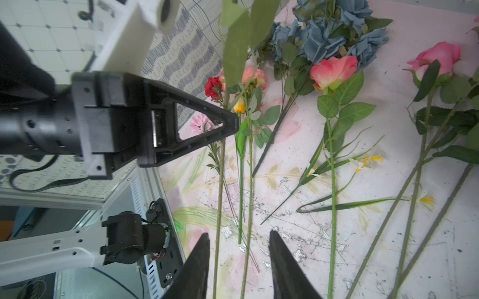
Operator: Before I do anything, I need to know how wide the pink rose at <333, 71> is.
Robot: 0.05 meters.
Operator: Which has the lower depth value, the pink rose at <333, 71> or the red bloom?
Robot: The pink rose.
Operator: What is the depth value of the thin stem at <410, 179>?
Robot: 0.24 meters.
